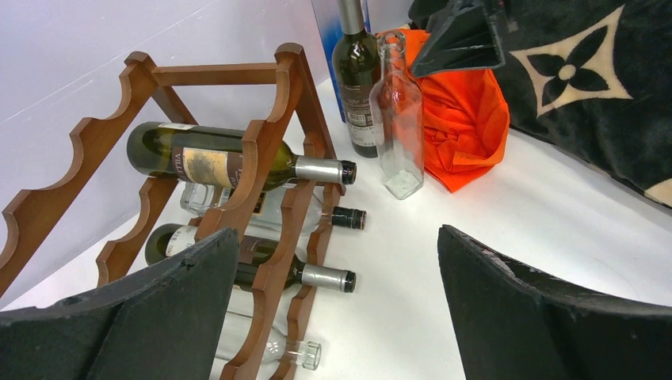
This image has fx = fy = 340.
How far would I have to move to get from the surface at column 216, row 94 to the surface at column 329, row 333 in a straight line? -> 46.0cm.
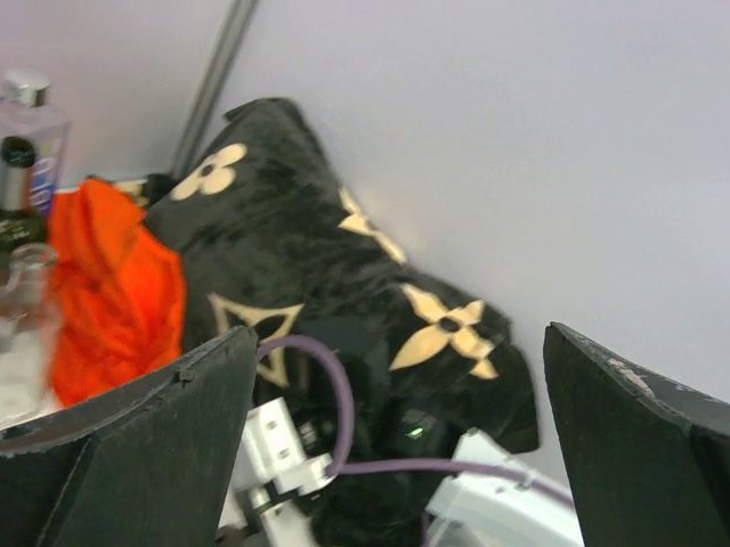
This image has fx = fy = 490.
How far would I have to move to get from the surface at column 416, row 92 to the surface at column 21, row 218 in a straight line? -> 49.5cm.
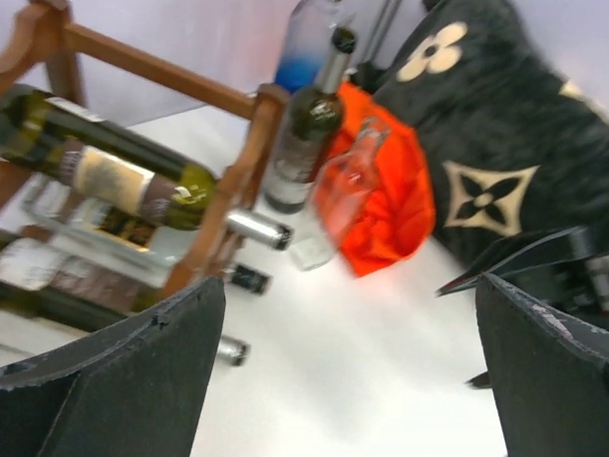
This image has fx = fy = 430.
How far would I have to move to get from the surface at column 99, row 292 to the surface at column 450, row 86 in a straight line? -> 53.3cm.
